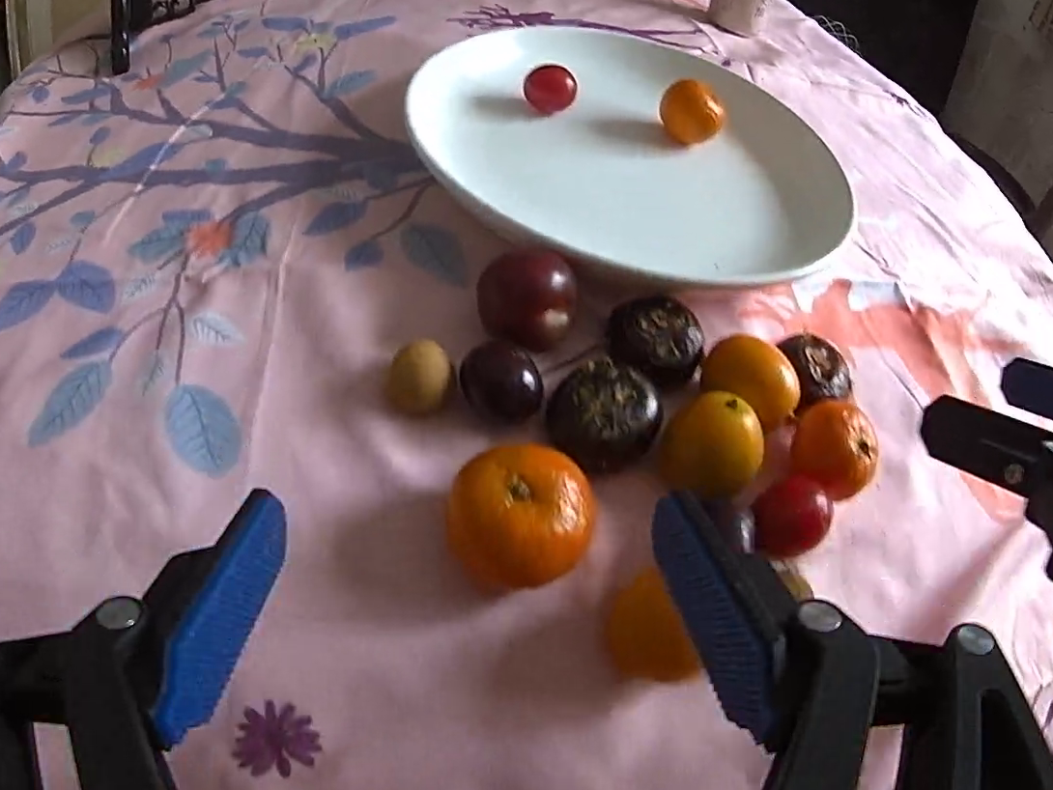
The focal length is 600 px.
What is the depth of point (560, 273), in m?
0.217
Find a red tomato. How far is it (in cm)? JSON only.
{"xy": [791, 512], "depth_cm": 16.8}
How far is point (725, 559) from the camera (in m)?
0.086
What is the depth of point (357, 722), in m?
0.141
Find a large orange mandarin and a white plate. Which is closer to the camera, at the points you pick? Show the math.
Large orange mandarin: at (523, 503), depth ≈ 16.0 cm
White plate: at (754, 207), depth ≈ 30.0 cm
Depths: 16.0 < 30.0
Closer: large orange mandarin
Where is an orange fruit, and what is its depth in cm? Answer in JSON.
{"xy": [748, 368], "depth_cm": 19.7}
